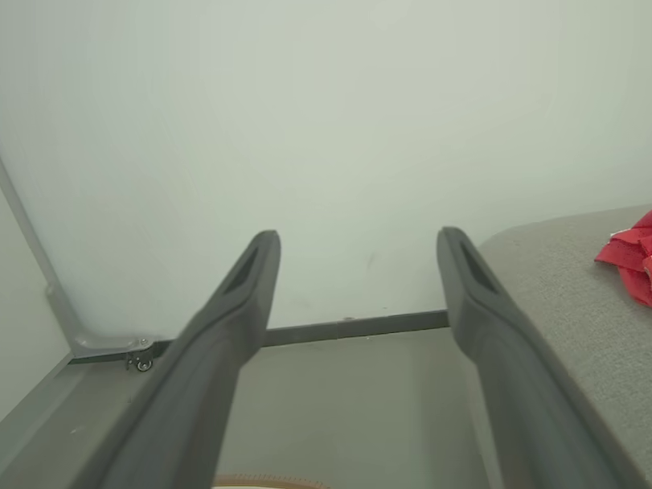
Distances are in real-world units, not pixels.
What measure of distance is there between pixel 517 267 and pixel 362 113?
429 mm

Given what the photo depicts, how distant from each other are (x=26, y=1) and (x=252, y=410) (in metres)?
0.892

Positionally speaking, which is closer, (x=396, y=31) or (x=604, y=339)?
(x=604, y=339)

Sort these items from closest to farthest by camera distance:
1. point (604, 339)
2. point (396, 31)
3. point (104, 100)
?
1. point (604, 339)
2. point (396, 31)
3. point (104, 100)

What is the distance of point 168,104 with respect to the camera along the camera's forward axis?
31.19 inches

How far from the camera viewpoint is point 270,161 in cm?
81.1

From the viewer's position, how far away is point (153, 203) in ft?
2.896

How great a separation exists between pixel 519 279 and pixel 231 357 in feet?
1.381

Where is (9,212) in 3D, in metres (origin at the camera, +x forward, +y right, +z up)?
(0.904, -0.710, 0.071)

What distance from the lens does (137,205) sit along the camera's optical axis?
0.889 m

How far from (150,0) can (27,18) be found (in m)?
0.257

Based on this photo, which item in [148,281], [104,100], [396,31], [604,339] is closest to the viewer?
[604,339]

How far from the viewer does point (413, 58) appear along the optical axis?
2.285 ft

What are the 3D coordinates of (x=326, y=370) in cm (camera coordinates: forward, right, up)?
(87.8, 0.1, -28.0)

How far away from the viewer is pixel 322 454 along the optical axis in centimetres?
68.8

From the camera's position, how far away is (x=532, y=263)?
1.452 feet

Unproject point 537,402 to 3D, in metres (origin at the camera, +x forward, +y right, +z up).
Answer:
(0.061, 0.034, -0.025)

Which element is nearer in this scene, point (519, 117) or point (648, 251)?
point (648, 251)

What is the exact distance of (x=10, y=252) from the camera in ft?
2.915

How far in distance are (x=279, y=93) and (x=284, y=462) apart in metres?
0.669

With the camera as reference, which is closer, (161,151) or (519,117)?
(519,117)

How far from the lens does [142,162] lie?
84.9 cm

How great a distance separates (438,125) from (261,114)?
334 mm
